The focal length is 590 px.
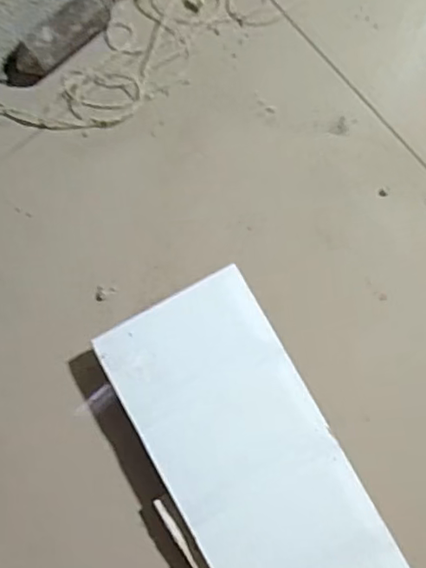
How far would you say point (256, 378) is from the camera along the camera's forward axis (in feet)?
1.12

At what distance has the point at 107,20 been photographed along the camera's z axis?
0.41 m

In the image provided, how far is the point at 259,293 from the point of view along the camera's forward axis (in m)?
0.38

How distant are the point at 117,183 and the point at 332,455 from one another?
0.724 feet

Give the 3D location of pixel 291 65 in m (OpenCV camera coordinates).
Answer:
(0.052, -0.144, 0.411)

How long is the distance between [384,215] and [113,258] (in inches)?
6.96

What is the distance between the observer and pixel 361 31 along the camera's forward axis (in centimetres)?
41.7

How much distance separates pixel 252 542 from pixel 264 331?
0.12 meters

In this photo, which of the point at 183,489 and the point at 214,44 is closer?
the point at 183,489

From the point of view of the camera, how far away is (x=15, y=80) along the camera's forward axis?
416mm

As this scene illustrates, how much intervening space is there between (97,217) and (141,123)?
71 millimetres

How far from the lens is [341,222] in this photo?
38.6cm

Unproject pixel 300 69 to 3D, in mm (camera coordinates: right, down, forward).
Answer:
(58, -141, 410)

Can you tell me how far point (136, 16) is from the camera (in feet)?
1.39

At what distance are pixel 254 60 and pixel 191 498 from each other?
288mm

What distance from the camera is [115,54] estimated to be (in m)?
0.41

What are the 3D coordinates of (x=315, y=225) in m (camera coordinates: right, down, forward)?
(0.066, -0.037, 0.387)

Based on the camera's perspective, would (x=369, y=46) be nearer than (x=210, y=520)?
No

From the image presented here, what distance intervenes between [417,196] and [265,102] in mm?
117

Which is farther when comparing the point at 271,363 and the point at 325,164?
the point at 325,164

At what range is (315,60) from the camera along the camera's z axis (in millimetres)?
412
